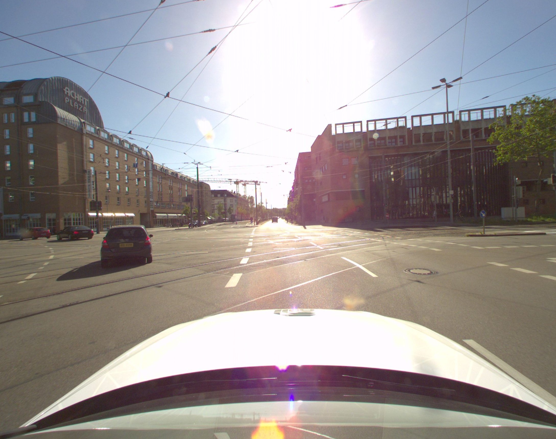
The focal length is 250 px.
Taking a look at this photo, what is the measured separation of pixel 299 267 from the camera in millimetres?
7475

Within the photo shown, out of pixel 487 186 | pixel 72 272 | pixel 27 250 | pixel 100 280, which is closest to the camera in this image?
pixel 100 280

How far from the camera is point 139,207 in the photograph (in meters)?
68.9

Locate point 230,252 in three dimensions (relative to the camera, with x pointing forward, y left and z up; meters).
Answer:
(11.76, 2.17, -1.53)

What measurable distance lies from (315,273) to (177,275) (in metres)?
4.14

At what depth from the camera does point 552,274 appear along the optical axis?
213 inches

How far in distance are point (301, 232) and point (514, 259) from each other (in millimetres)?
17196

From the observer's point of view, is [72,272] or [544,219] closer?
[72,272]

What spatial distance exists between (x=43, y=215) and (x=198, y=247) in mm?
47324

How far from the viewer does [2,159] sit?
152 ft

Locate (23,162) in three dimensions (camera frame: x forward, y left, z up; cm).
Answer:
(4588, 4456, 990)

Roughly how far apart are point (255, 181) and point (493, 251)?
50736 millimetres

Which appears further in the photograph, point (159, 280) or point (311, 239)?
point (311, 239)

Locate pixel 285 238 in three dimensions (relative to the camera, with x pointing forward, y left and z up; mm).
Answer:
(18169, -571, -1371)

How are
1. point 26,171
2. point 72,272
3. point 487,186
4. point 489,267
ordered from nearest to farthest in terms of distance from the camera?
point 489,267
point 72,272
point 487,186
point 26,171

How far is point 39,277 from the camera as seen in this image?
27.9 ft

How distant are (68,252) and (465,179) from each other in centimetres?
5315

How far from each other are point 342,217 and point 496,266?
145 feet

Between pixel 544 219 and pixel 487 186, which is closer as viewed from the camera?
pixel 544 219

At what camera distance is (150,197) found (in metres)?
74.9

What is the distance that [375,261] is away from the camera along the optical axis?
7.49 meters

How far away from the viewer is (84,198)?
50.3 meters

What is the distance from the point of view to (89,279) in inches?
305
